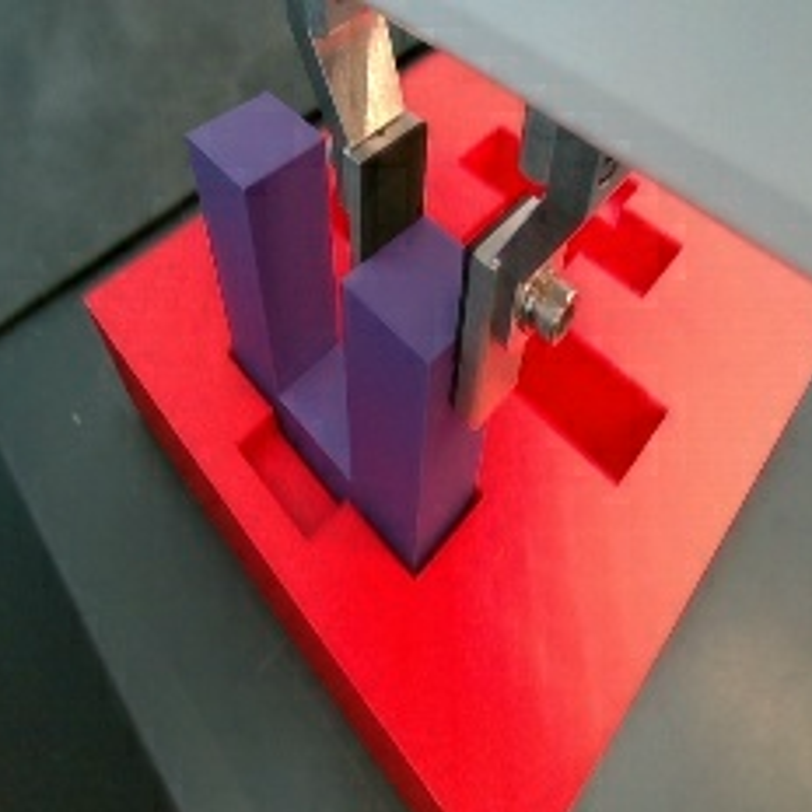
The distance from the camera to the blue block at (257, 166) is 157 mm.
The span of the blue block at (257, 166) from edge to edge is 38 mm.
